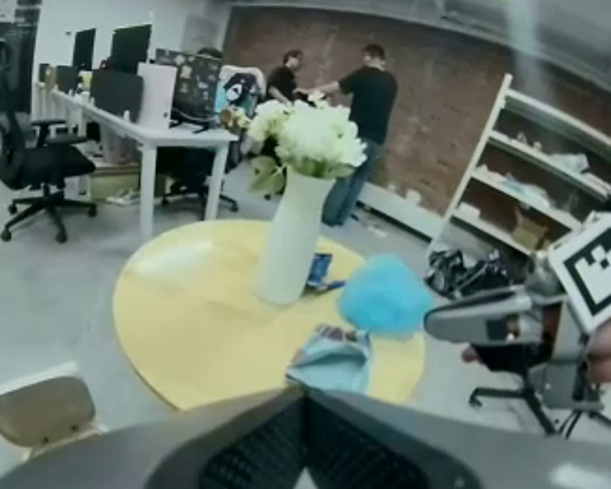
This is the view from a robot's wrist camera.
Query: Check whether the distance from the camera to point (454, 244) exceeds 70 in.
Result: yes
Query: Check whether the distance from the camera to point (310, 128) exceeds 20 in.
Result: no
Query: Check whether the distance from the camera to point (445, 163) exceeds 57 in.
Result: yes
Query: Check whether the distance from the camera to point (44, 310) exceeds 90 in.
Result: no
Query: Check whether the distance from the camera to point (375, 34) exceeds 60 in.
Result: yes
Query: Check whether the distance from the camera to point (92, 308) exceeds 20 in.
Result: yes
